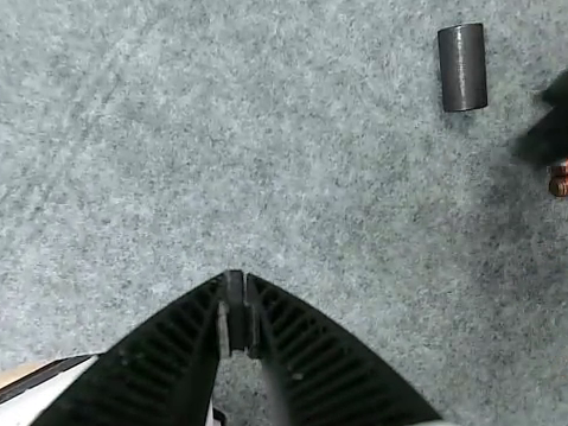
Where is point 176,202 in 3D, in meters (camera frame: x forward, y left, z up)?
(0.216, 0.044, 0.004)

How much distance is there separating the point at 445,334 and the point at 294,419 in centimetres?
17.9

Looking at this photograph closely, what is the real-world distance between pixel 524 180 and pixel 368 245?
0.245ft

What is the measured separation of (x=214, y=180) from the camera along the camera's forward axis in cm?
21.7

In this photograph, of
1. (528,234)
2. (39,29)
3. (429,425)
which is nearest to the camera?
(429,425)

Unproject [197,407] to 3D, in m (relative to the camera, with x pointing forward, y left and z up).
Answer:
(0.102, 0.016, -0.036)

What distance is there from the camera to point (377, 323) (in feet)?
0.80

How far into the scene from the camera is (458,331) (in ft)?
0.82

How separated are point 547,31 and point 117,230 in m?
0.20

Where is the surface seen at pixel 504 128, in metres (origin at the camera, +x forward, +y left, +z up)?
(0.233, -0.094, 0.036)

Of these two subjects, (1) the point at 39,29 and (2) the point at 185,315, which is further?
(1) the point at 39,29

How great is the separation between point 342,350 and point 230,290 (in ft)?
0.11

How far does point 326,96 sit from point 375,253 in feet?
0.23

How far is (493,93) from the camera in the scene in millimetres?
230

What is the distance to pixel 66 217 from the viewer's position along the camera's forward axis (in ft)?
0.69

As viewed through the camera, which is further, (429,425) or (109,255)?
(109,255)

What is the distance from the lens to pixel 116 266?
0.22 m

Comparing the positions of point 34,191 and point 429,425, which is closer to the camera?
point 429,425

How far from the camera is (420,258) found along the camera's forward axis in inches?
9.42

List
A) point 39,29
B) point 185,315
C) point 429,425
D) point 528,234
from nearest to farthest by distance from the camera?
point 429,425, point 185,315, point 39,29, point 528,234

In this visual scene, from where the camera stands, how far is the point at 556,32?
22.8 cm

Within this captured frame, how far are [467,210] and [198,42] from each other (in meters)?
0.13

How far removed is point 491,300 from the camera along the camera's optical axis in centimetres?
25.1
